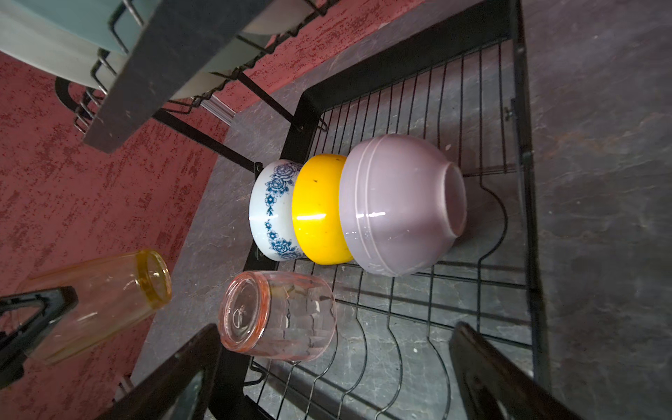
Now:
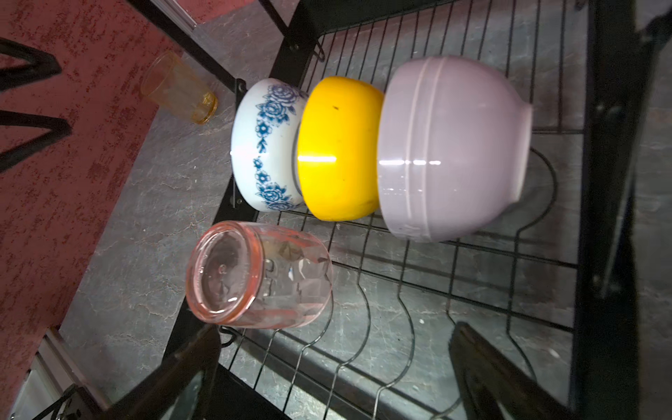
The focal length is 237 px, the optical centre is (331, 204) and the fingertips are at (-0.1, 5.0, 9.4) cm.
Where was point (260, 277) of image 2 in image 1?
[268, 312]
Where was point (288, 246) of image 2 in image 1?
[294, 288]
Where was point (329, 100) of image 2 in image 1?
[310, 176]
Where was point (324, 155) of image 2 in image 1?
[315, 214]
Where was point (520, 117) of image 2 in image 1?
[438, 173]
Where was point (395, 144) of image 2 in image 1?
[348, 204]
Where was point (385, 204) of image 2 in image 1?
[351, 248]
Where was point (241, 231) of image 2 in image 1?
[255, 278]
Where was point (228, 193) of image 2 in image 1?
[253, 248]
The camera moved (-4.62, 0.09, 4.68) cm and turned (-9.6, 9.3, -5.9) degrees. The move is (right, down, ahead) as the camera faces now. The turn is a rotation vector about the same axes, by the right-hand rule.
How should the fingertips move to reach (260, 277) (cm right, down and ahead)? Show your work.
Same point in image 1: (268, 312)
Lens distortion: small
Corrected for the turn = (268, 312) rotated by (9.6, -9.3, 5.9) degrees = (221, 263)
Disparity in x = 221 - 260 = -39 px
Pixels from centre = 221 - 331 = -110 px
Depth = (focal length * move right - pixels from centre * move ahead) / disparity = (237 * (-4.62) - (-110) * 4.68) / (-39) = (-1094.94 - (-514.8)) / (-39) = -580.14 / (-39) = 14.9 cm
Right of the camera ≈ -4.5 cm
Down from the camera ≈ 4.3 cm
Offset = (right, down, depth) - fingertips = (-4.5, 4.3, 14.9) - (-0.1, 5.0, 9.4) = (-4.4, -0.7, 5.5) cm
Between the fingers? no
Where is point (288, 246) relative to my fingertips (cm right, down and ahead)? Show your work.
Same point in image 1: (294, 288)
Lens distortion: small
Corrected for the turn = (294, 288) rotated by (9.6, -9.3, 5.9) degrees = (249, 242)
Disparity in x = 249 - 288 = -39 px
Pixels from centre = 249 - 331 = -82 px
Depth = (focal length * move right - pixels from centre * move ahead) / disparity = (237 * (-4.62) - (-82) * 4.68) / (-39) = (-1094.94 - (-383.76)) / (-39) = -711.18 / (-39) = 18.2 cm
Right of the camera ≈ -3.3 cm
Down from the camera ≈ 3.0 cm
Offset = (right, down, depth) - fingertips = (-3.3, 3.0, 18.2) - (-0.1, 5.0, 9.4) = (-3.2, -2.0, 8.8) cm
Between the fingers? no
